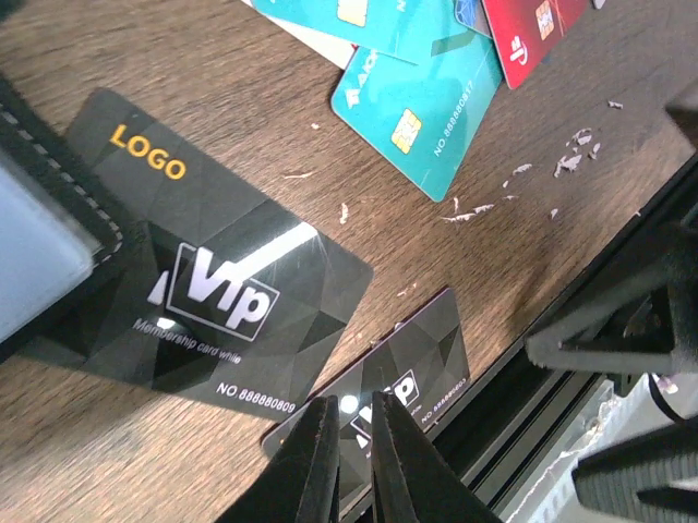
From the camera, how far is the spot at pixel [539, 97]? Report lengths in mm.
approximately 164 mm
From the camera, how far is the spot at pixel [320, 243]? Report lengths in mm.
approximately 119 mm
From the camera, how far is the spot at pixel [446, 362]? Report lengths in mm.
approximately 170 mm
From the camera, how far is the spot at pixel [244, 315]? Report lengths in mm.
approximately 110 mm
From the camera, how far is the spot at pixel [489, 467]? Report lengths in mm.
approximately 215 mm
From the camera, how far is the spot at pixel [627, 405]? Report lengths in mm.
approximately 318 mm
